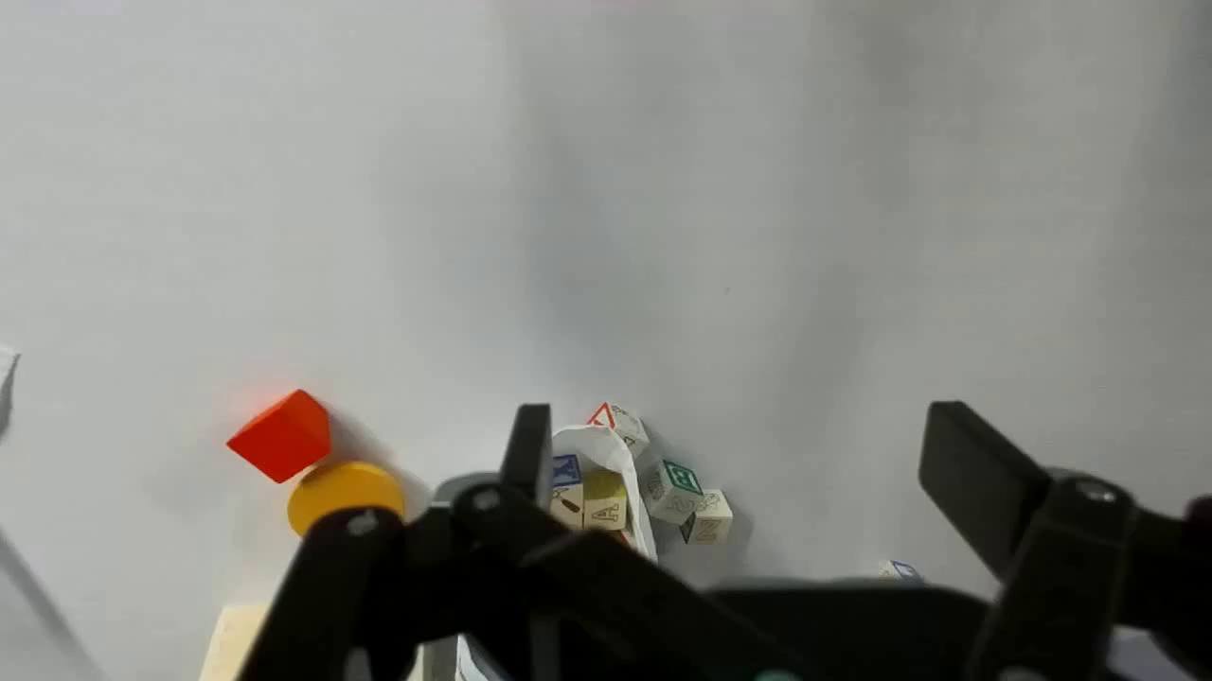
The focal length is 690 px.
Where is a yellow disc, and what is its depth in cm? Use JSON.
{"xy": [343, 485], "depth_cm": 43.6}
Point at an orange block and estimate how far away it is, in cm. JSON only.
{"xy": [279, 441], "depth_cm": 39.9}
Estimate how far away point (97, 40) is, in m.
0.313
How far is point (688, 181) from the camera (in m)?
0.402
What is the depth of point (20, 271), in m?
0.356
